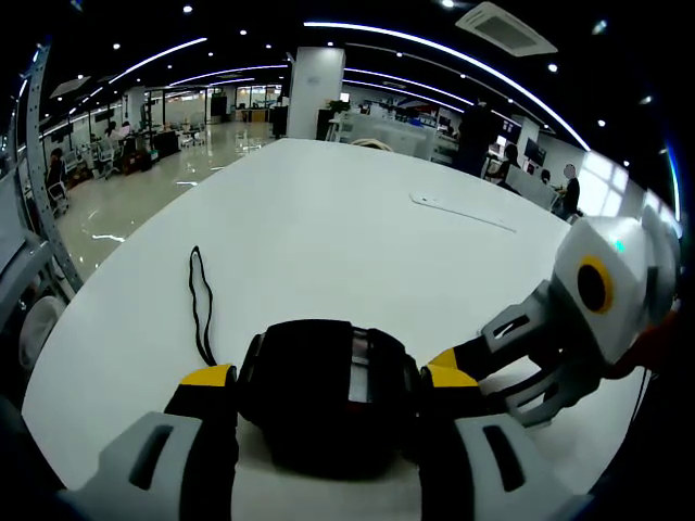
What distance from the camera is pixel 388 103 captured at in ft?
15.818

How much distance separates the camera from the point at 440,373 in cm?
8.9

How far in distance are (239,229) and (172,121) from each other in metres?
5.992

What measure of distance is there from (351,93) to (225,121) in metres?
3.403

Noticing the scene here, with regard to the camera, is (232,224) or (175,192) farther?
(175,192)

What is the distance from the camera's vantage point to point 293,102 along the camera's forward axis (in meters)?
4.313

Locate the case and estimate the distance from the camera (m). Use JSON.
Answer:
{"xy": [327, 403], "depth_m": 0.067}

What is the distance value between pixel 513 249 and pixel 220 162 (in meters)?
3.678

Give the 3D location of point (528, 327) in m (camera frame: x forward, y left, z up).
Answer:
(0.099, -0.114, -0.037)

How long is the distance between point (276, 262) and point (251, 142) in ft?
15.548

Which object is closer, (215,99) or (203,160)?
(203,160)

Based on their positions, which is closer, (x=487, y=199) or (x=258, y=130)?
(x=487, y=199)

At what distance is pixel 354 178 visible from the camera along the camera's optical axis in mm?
503

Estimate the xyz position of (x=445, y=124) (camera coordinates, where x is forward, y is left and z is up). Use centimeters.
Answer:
(467.0, -276.8, 364.3)

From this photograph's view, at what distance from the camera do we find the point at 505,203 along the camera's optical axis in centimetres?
65.9

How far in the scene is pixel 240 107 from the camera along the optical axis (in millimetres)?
4710

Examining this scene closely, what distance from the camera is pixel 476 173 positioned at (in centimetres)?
245.2

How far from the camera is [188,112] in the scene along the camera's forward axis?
3.827 meters
